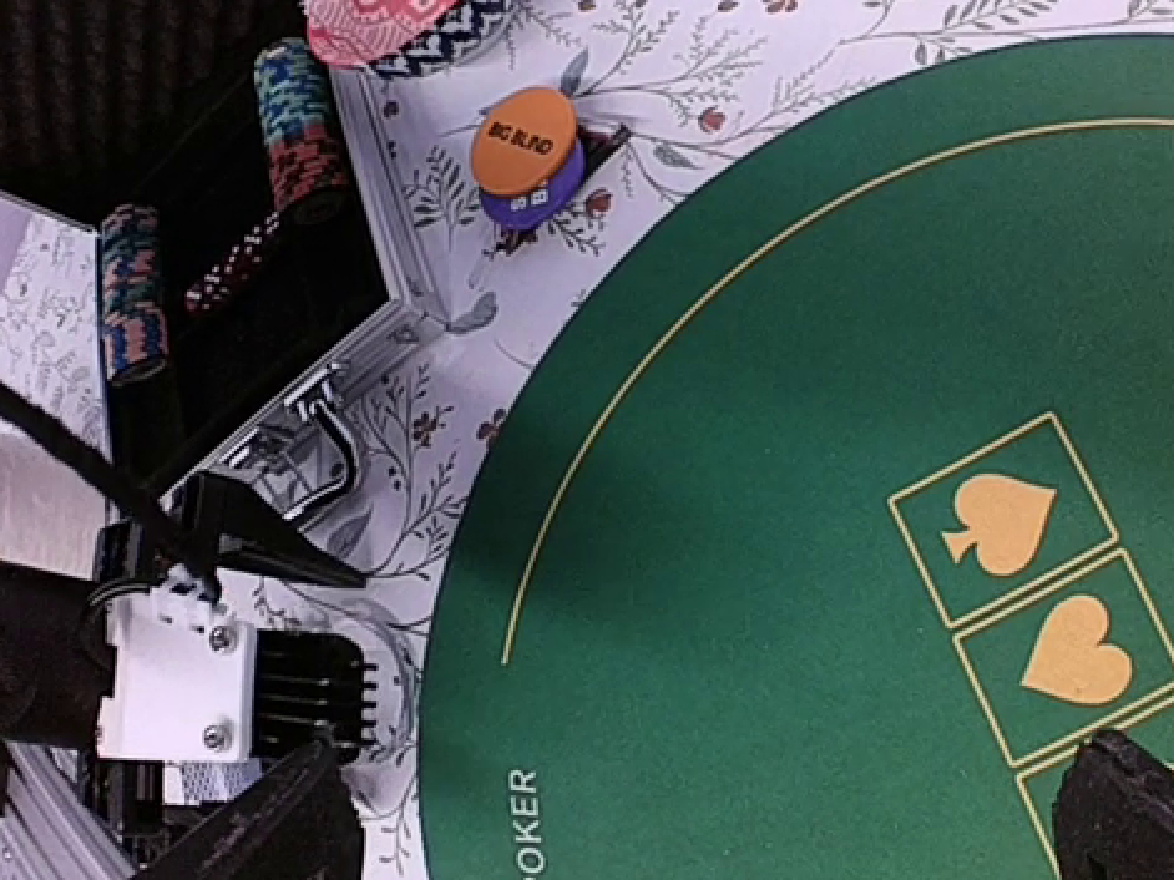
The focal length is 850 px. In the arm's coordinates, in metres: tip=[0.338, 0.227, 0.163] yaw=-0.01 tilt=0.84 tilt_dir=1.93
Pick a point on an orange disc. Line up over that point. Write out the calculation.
Orange disc: pixel (524, 143)
Going straight down, the gripper lands at: (903, 698)
Offset right in the image: about -0.123 m
Offset up in the image: about 0.204 m
Image right, in the arm's axes = (cos(yaw), sin(yaw)) = (cos(-0.01), sin(-0.01)) = (1.000, -0.010)
Image up, in the arm's axes = (-sin(yaw), cos(yaw)) = (0.010, 1.000)
Move = offset right * image right + offset up * image up = -0.123 * (1.000, -0.010) + 0.204 * (0.010, 1.000) = (-0.121, 0.205) m
Target = tip + move = (0.338, 0.227) + (-0.121, 0.205) = (0.217, 0.432) m
Length of the move = sqrt((-0.121)^2 + 0.205^2) = 0.238 m
Lined up before moving (within 0.02 m)? 0.238 >= 0.02, so no
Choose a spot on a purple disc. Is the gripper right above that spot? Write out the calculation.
Purple disc: pixel (519, 213)
Going straight down, the gripper lands at: (903, 698)
Offset right in the image: about -0.126 m
Offset up in the image: about 0.176 m
Image right, in the arm's axes = (cos(yaw), sin(yaw)) = (cos(-0.01), sin(-0.01)) = (1.000, -0.010)
Image up, in the arm's axes = (-sin(yaw), cos(yaw)) = (0.010, 1.000)
Move = offset right * image right + offset up * image up = -0.126 * (1.000, -0.010) + 0.176 * (0.010, 1.000) = (-0.124, 0.177) m
Target = tip + move = (0.338, 0.227) + (-0.124, 0.177) = (0.214, 0.404) m
Length of the move = sqrt((-0.124)^2 + 0.177^2) = 0.216 m
Lined up (within 0.02 m)? 0.216 >= 0.02, so no
